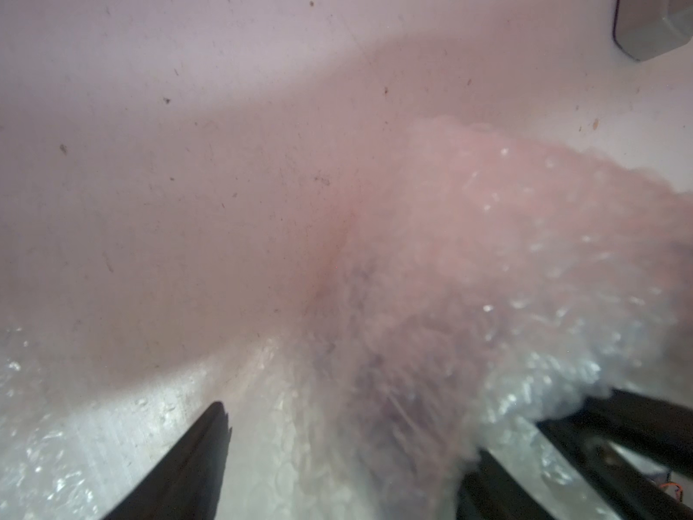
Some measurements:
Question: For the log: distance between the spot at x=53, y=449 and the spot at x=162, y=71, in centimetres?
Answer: 12.8 cm

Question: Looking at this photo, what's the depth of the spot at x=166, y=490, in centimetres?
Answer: 5.9 cm

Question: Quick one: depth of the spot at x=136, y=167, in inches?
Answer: 3.6 in

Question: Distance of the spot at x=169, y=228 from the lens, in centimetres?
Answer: 10.0 cm

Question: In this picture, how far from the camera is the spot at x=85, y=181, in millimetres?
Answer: 87 mm

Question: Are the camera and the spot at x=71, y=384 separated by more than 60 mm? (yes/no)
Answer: Yes

